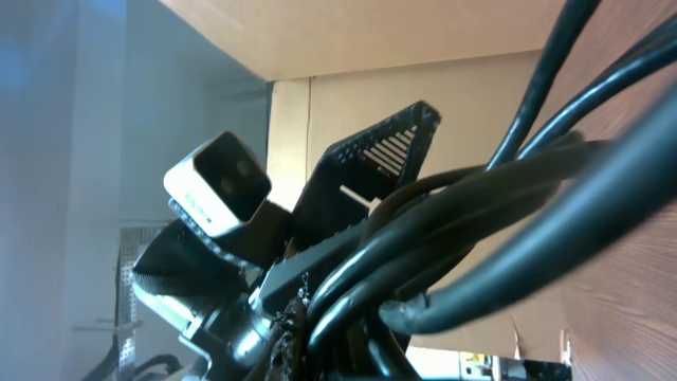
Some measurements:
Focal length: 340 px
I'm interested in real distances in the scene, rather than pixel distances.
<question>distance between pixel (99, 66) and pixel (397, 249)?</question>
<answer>260 cm</answer>
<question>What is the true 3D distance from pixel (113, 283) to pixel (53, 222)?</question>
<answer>49 cm</answer>
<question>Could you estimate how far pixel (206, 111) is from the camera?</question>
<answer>305 cm</answer>
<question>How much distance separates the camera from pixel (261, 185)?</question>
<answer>19 cm</answer>
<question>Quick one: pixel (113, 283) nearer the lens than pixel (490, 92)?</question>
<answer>no</answer>
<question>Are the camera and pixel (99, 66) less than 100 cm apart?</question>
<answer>no</answer>
